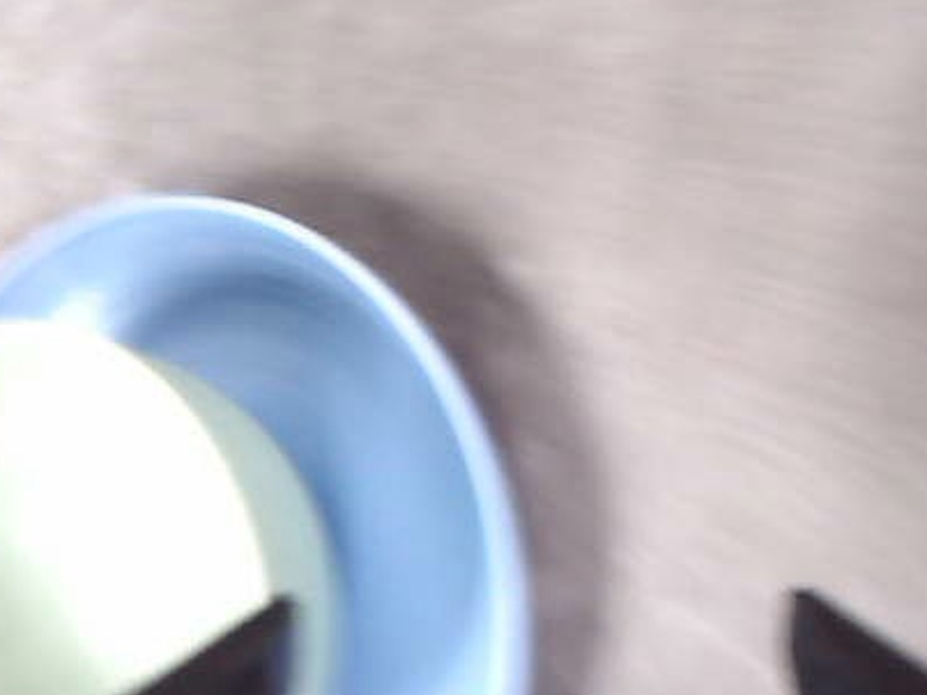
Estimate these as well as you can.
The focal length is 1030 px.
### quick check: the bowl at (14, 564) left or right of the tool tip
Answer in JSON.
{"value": "left"}

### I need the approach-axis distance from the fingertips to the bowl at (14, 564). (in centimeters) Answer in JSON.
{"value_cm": 12.4}

